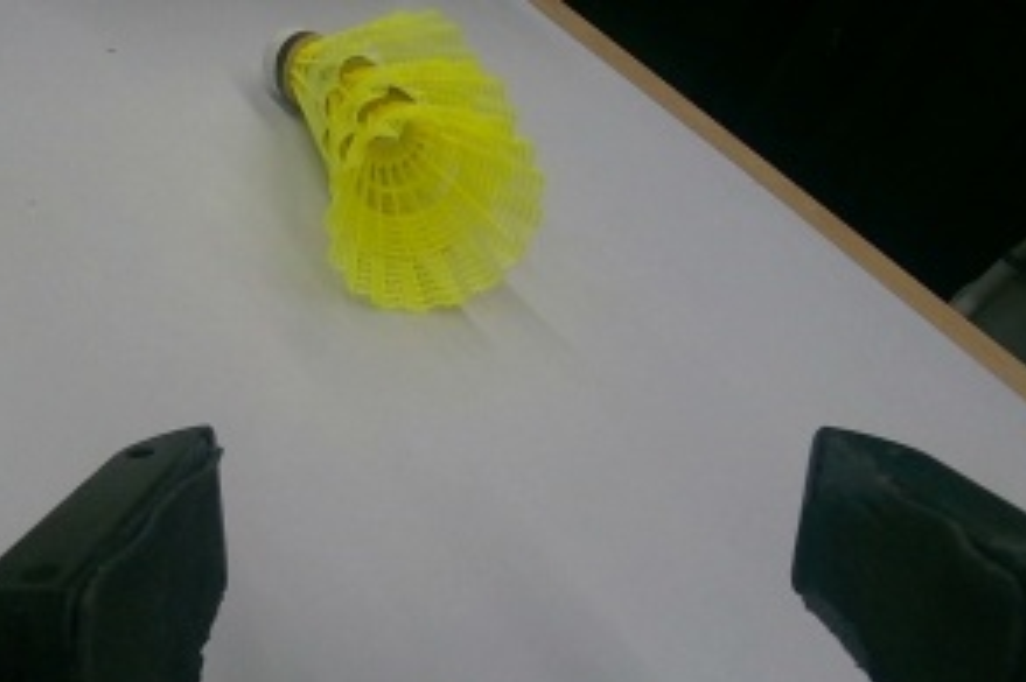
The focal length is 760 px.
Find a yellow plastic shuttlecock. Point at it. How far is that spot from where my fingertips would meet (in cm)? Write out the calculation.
Where the fingertips would meet: pixel (506, 463), depth ≈ 11.2 cm
Yellow plastic shuttlecock: pixel (428, 162), depth ≈ 24.4 cm
Ahead = object depth - fingertip depth = 24.4 - 11.2 = 13.2 cm
Right of the fingertips ≈ -1.4 cm
Down from the fingertips ≈ -8.9 cm
Straight-line distance = √(ahead² + right² + down²) = √(13.2² + (-1.4)² + (-8.9)²) = 16.0 cm
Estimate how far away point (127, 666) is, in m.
0.07
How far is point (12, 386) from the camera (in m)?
0.17
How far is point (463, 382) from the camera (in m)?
0.22
